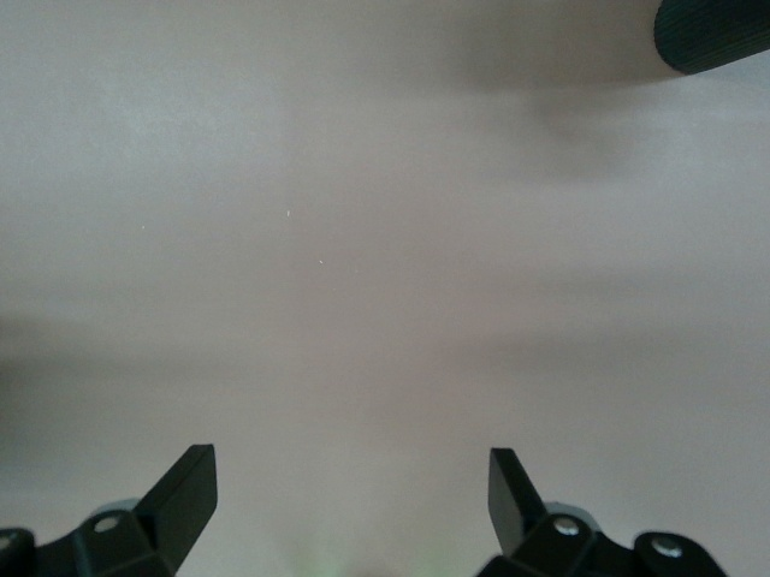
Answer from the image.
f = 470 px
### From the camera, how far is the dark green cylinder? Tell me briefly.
43.0cm or so.

